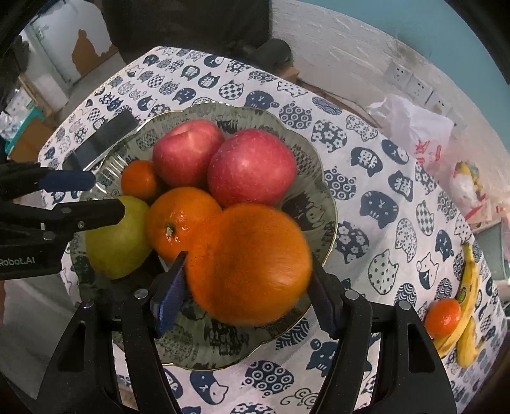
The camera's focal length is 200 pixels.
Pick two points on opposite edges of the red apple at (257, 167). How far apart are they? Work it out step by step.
Physical size ≈ 6.6 cm
Edge pixels: (208, 169), (296, 166)
Apparent size = √((296 - 208)² + (169 - 166)²) = 88 px
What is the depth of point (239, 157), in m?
0.133
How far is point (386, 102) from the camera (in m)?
0.414
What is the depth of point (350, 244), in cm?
15.0
